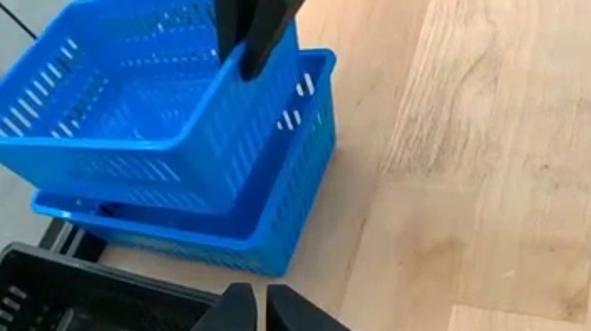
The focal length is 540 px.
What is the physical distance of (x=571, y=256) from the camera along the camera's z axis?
23.2 cm

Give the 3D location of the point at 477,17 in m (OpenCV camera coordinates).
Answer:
(0.100, -0.082, 0.333)

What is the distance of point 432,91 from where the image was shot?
31.2 centimetres

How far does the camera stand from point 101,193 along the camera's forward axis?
0.801ft

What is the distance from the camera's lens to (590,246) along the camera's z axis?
23.3 cm

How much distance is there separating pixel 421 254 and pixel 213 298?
0.325 ft

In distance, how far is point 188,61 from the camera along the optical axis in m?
0.303

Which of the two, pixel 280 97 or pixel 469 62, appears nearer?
pixel 280 97

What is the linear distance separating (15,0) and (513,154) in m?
3.065

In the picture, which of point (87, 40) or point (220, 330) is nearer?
point (220, 330)

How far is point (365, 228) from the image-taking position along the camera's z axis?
272 millimetres

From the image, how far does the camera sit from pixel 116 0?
0.929ft

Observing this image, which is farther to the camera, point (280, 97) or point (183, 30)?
point (183, 30)

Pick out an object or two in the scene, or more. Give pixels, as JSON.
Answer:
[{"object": "blue basket", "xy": [256, 219]}]

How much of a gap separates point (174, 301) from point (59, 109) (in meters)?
0.140

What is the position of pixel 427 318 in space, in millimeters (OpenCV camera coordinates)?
(55, 65, 235)

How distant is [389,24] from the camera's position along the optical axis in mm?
357

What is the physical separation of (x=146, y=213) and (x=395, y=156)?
13.1 cm
